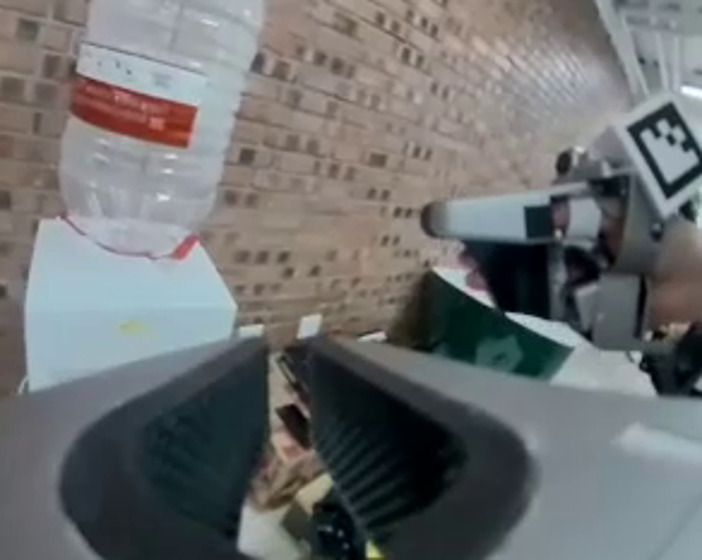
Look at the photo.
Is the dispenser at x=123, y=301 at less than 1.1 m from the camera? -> yep
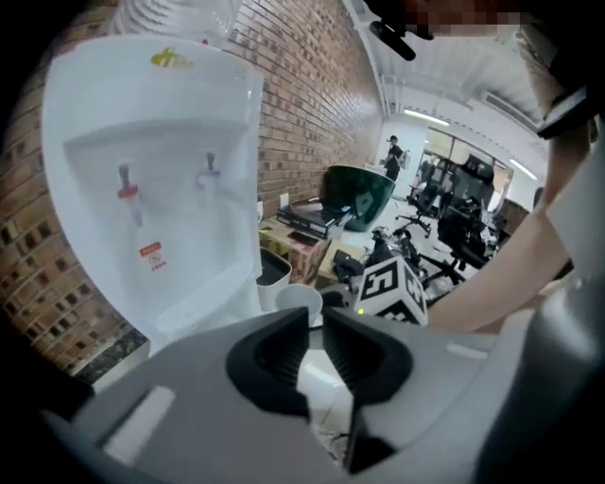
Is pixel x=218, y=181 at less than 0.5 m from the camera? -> yep
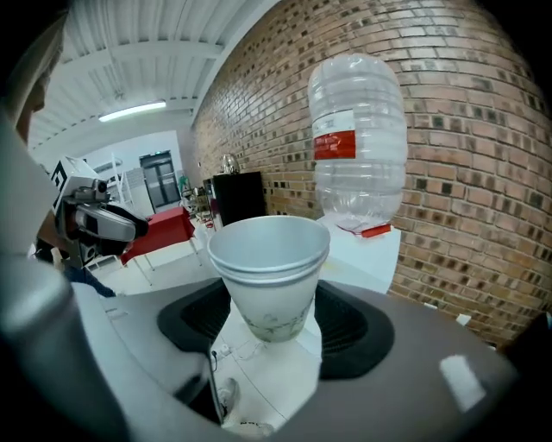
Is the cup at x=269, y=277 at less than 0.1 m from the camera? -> yep
